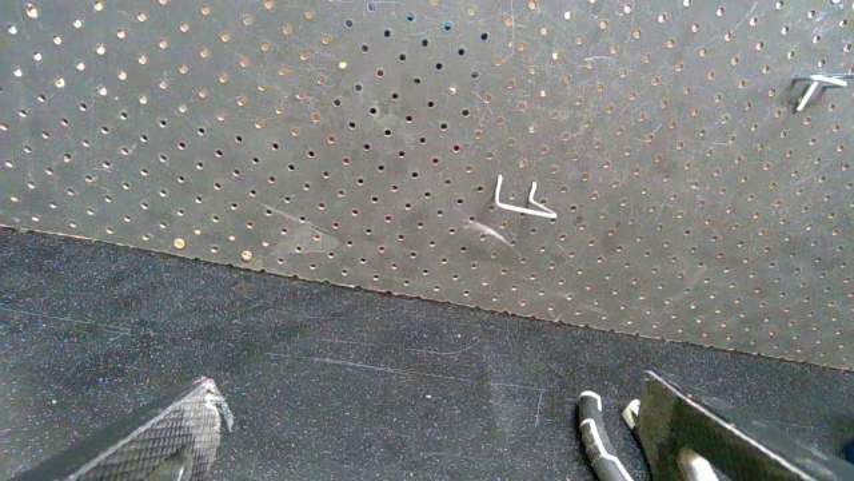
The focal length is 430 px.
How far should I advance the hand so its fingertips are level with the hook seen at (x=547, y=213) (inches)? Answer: Approximately 10.0 in
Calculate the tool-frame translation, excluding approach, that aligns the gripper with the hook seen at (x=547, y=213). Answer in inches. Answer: Right: 3.4 in / down: 2.4 in
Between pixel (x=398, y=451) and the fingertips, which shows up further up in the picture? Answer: The fingertips
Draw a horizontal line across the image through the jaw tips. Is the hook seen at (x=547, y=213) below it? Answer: No
